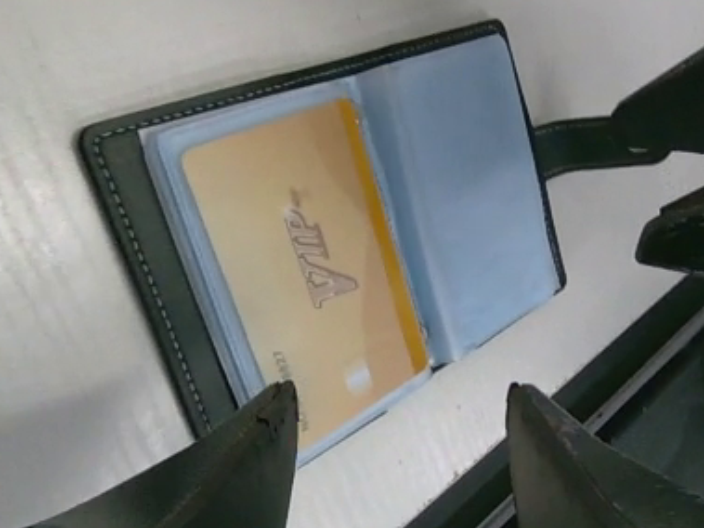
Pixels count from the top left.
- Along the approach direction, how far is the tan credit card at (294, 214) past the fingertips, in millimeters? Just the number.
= 59
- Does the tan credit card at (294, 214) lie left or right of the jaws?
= left
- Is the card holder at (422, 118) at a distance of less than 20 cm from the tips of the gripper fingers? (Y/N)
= Y
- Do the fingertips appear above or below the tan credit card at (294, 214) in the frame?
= below
